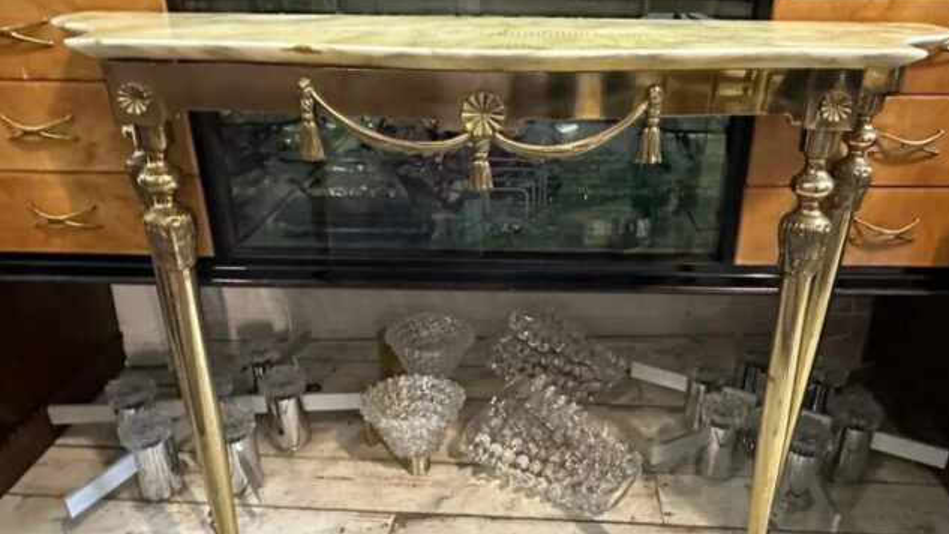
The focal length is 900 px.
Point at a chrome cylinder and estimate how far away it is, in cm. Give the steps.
Position in the image: (242, 447)
Opposite edges: (234, 401), (257, 494)
Span in pixels = sqrt((257 - 234)^2 + (494 - 401)^2) = 96 px
Physical span ≈ 16.0 cm
Depth = focal length * physical span / span in pixels = 900 * 16.0 / 96 = 150.0 cm
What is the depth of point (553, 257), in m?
1.254
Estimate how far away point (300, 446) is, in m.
1.623
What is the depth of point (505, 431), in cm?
156.9
